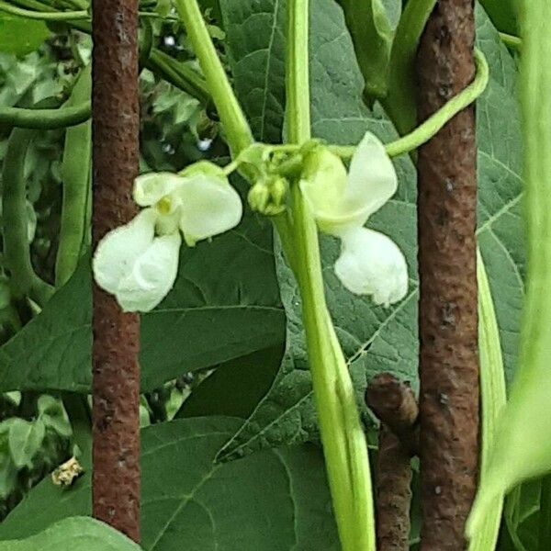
From the lens, the spot at <440, 143> is about 0.288 m away.
The spot at <380, 123> is at a depth of 0.380 m.
From the lens, the white bean flower at <352, 215> is about 0.257 m away.
Of the two, the spot at <446, 313> and the spot at <278, 98>, the one nearest the camera is the spot at <446, 313>.
